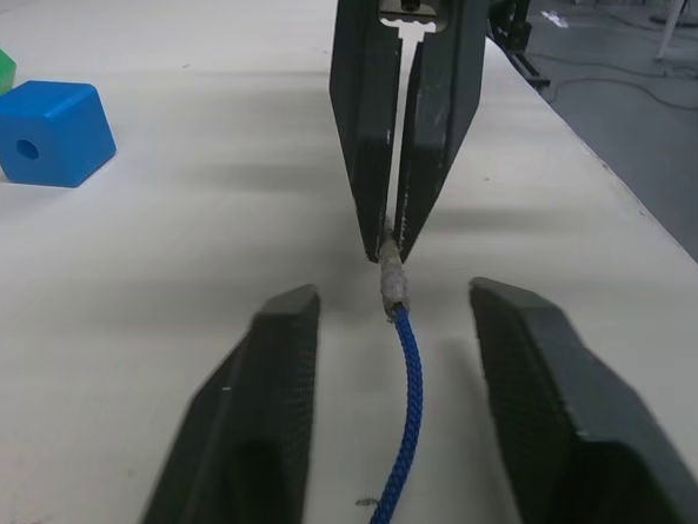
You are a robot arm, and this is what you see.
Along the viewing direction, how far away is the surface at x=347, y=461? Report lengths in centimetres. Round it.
~9 centimetres
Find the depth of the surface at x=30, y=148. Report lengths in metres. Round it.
~0.17 metres
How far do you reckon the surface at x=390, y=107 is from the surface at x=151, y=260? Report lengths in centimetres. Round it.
~9 centimetres
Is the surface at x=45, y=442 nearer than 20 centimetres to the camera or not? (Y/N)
Y
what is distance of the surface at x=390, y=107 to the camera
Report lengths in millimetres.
~97 millimetres
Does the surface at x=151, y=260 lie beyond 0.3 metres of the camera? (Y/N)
N
